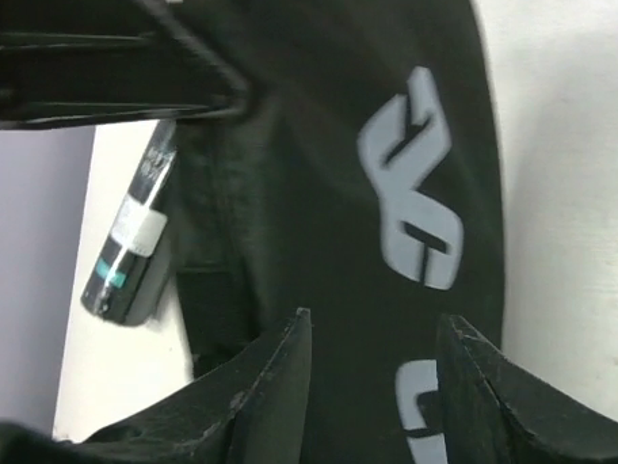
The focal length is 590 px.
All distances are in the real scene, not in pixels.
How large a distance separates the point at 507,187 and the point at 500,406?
32.5cm

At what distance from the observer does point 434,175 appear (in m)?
0.271

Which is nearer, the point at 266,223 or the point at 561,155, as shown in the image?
the point at 266,223

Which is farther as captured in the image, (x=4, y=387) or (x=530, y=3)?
(x=4, y=387)

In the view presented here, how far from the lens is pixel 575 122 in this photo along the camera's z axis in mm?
361

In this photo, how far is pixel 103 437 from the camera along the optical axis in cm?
7.5

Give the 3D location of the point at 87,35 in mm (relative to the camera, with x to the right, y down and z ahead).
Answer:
(-66, -59, 189)

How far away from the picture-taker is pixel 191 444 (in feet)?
0.225

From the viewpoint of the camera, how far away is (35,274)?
74.1 cm

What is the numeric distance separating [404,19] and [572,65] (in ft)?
0.568

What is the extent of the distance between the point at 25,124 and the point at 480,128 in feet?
0.665

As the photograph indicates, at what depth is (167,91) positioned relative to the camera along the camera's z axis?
200 mm

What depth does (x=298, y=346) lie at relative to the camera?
125mm

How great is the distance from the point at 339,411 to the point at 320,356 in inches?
1.07

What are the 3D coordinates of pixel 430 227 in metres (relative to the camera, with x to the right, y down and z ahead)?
(0.057, -0.002, 0.270)

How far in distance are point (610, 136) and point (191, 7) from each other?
0.874 feet

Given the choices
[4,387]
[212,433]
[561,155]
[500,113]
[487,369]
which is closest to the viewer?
[212,433]

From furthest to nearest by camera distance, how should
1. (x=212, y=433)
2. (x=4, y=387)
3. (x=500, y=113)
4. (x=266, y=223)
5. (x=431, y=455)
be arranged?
(x=4, y=387) > (x=500, y=113) > (x=431, y=455) > (x=266, y=223) > (x=212, y=433)

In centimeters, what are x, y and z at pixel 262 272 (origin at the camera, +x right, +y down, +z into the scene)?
(-1.6, 1.5, 21.6)

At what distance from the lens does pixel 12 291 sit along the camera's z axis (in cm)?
72.3

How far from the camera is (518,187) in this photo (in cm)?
37.9

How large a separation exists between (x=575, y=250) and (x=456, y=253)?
0.365 feet

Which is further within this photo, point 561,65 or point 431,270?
point 561,65
